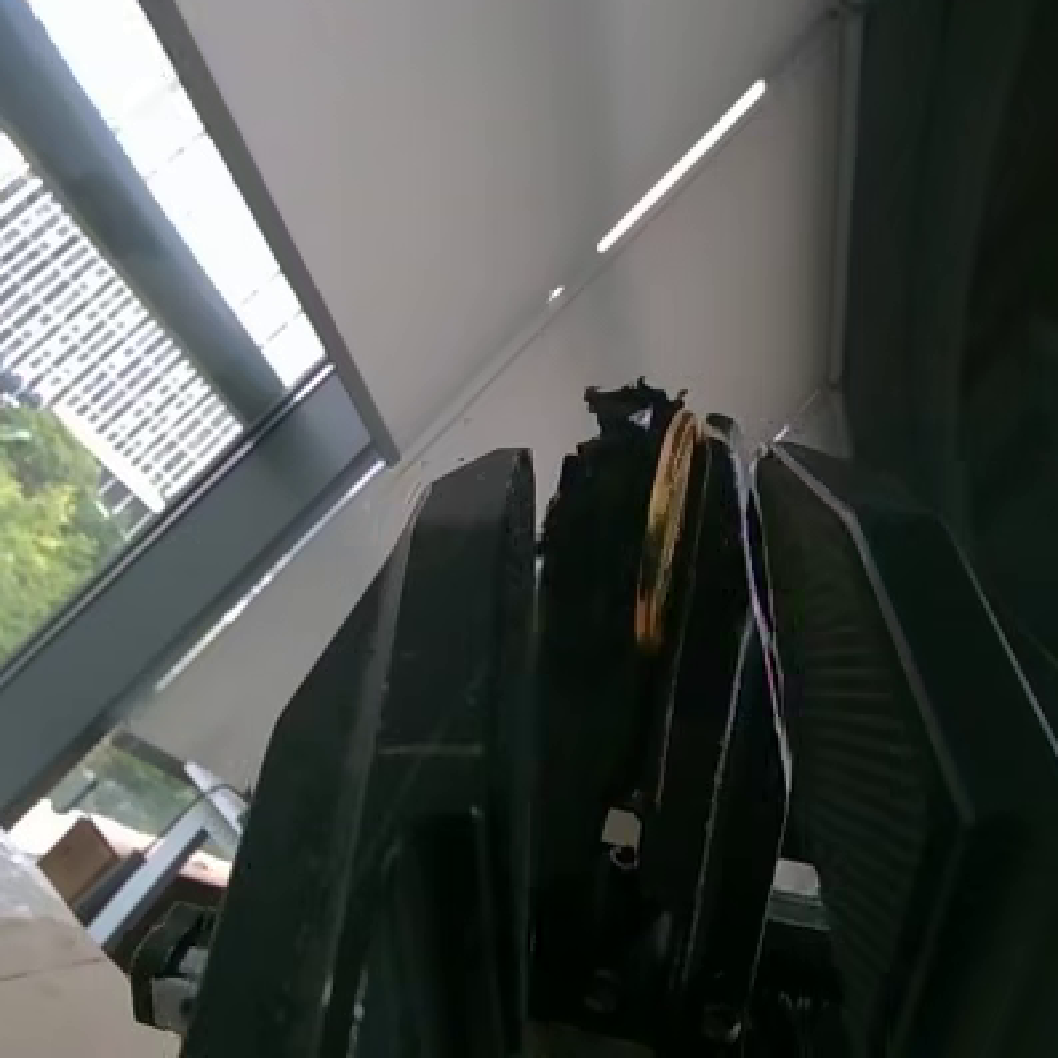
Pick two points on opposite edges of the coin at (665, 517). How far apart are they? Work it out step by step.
Real size ≈ 2.5 cm
Edge pixels: (641, 645), (686, 409)
Size in the image = √((686 - 641)² + (645 - 409)²) = 240 px
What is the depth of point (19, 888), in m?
0.625
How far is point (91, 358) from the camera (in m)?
1.606
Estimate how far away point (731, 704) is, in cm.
9.9
